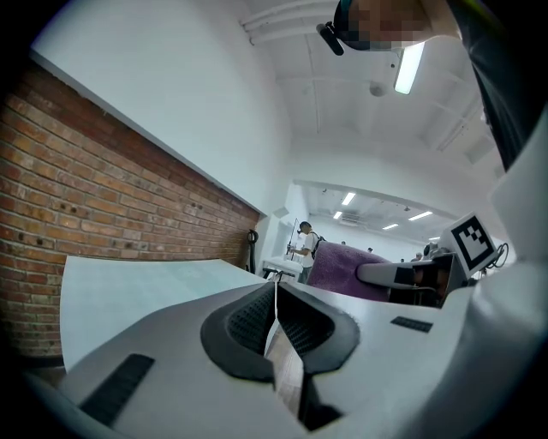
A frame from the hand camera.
Q: Which sits further from the lens, the point at (294, 148) or the point at (360, 274)?
A: The point at (294, 148)
Q: Which sits further from the lens, the point at (198, 160) or the point at (221, 213)?
A: The point at (221, 213)
Q: Which sits further from the lens, the point at (374, 176) or the point at (316, 140)?
A: The point at (316, 140)
Q: Where along the depth axis is the point at (327, 143), counting from the camera? Round it. Write numbers in words.
A: Two hundred one centimetres
